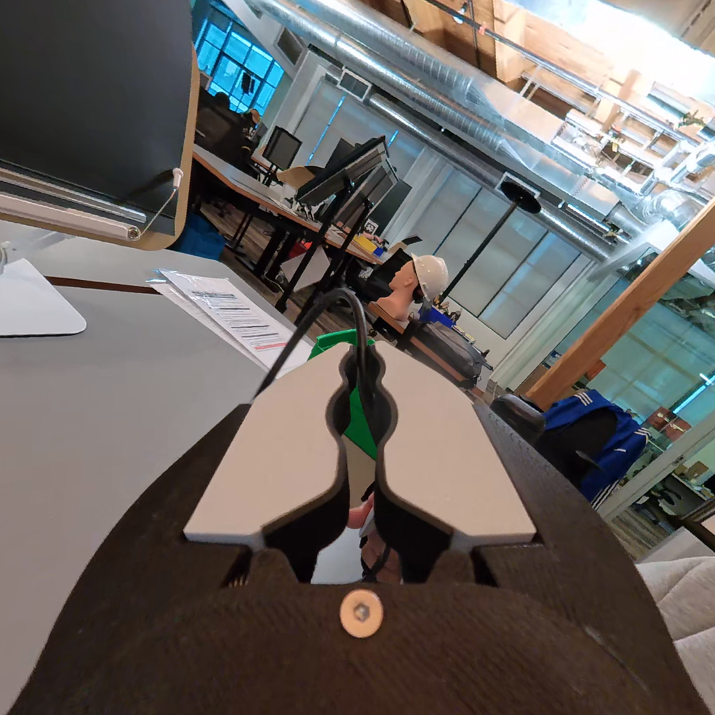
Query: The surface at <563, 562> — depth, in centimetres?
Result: Around 6cm.
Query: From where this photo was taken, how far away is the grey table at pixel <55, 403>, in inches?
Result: About 13in.
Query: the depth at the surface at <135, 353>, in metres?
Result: Roughly 0.44m from the viewpoint.
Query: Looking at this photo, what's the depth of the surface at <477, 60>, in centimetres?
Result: Somewhere near 495cm.
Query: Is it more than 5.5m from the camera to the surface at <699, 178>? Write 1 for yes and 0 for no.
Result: 0
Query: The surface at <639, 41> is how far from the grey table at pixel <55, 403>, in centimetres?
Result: 305cm or so.
